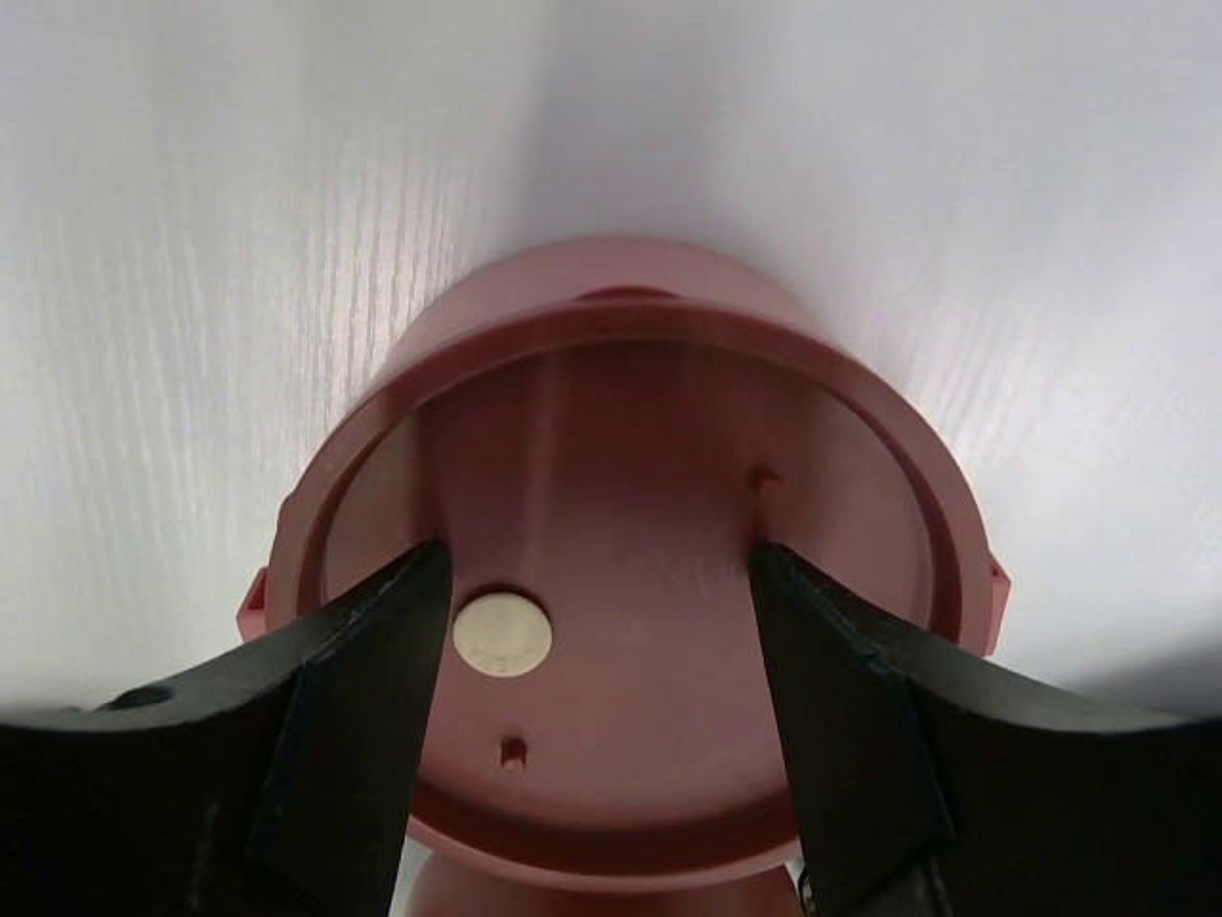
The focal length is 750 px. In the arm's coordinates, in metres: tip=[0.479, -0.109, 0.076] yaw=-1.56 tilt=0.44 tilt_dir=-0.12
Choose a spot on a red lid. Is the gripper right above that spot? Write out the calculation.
Red lid: at (600, 447)
Going straight down, the gripper lands at: (604, 562)
Error right in the picture ≈ -0.001 m
Error up in the picture ≈ 0.027 m
Picture right, in the arm's axes = (cos(yaw), sin(yaw)) = (cos(-1.56), sin(-1.56)) = (0.011, -1.000)
Picture up, in the arm's axes = (-sin(yaw), cos(yaw)) = (1.000, 0.011)
Move = error right × picture right + error up × picture up = -0.001 × (0.011, -1.000) + 0.027 × (1.000, 0.011) = (0.027, 0.001) m
Goal = tip + move = (0.479, -0.109) + (0.027, 0.001) = (0.506, -0.108) m
Distance to move = √(0.027² + 0.001²) = 0.027 m
Lined up (within 0.02 m)? 0.027 ≥ 0.02, so no
